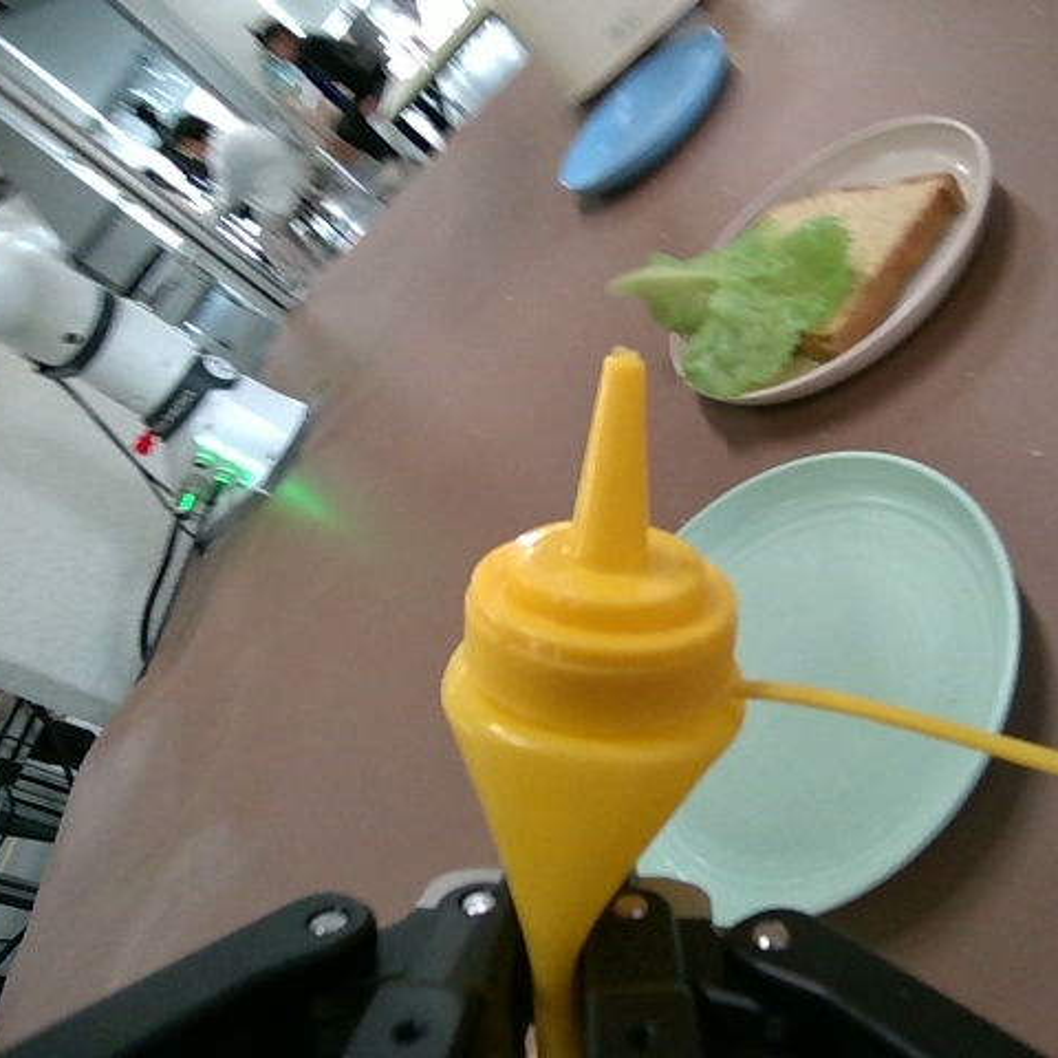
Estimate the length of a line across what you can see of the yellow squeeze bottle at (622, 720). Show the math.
Physical span ≈ 3.4 cm
Edges: (464, 644), (708, 762)
Span in the image = √((708 - 464)² + (762 - 644)²) = 271 px
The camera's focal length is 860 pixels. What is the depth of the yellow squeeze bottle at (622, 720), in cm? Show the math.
Distance from the camera = focal length · physical span / span in the image = 860 · 3.4 / 271 = 10.8 cm
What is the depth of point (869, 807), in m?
0.29
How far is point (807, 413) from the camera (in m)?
0.44
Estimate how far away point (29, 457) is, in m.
1.21
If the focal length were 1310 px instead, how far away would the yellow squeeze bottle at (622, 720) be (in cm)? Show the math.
Distance from the camera = focal length · physical span / span in the image = 1310 · 3.4 / 271 = 16.4 cm
